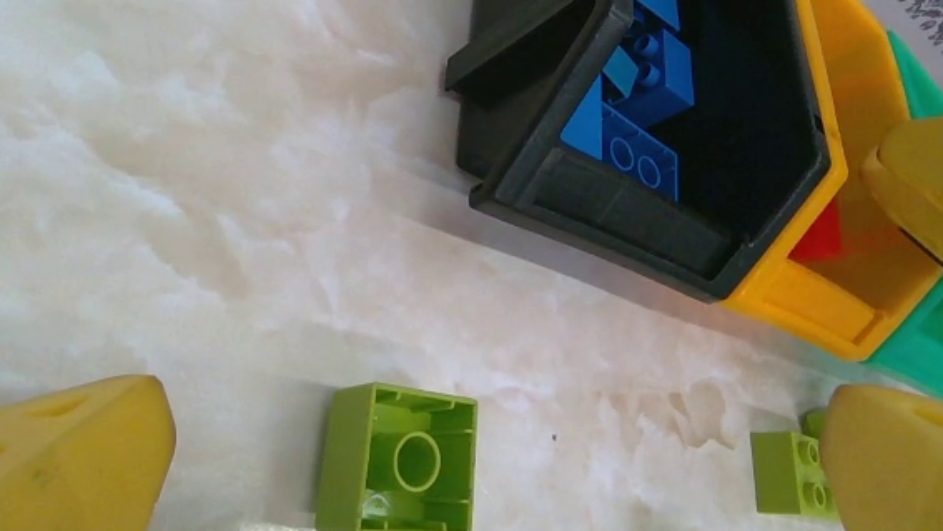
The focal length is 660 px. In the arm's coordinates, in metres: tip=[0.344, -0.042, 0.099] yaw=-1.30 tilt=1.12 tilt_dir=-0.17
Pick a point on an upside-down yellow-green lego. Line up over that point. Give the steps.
Upside-down yellow-green lego: at (396, 458)
Going straight down, the gripper lands at: (248, 454)
Offset right in the picture ~ 0.026 m
Offset up in the picture ~ -0.001 m
Picture right, in the arm's axes = (cos(yaw), sin(yaw)) = (cos(-1.30), sin(-1.30)) = (0.267, -0.964)
Picture up, in the arm's axes = (-sin(yaw), cos(yaw)) = (0.964, 0.267)
Move = offset right * picture right + offset up * picture up = 0.026 * (0.267, -0.964) + (-0.001) * (0.964, 0.267) = (0.006, -0.025) m
Goal = tip + move = (0.344, -0.042) + (0.006, -0.025) = (0.350, -0.067) m
Length of the move = sqrt(0.006**2 + (-0.025)**2) = 0.026 m
Already lined up (within 0.02 m)? 0.026 >= 0.02, so no
